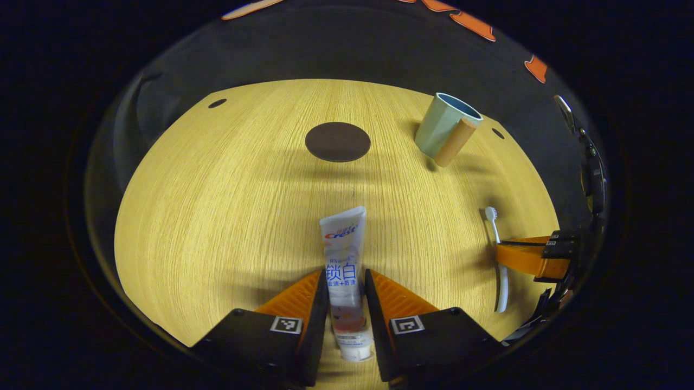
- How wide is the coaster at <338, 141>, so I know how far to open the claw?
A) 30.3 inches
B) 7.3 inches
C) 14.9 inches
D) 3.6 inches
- D) 3.6 inches
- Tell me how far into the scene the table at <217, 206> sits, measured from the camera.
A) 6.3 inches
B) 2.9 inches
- A) 6.3 inches
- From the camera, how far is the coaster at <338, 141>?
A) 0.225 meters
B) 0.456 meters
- A) 0.225 meters
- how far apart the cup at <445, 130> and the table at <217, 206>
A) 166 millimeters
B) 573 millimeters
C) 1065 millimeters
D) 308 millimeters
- D) 308 millimeters
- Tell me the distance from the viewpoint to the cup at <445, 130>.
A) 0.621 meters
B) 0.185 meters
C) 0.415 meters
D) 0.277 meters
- B) 0.185 meters
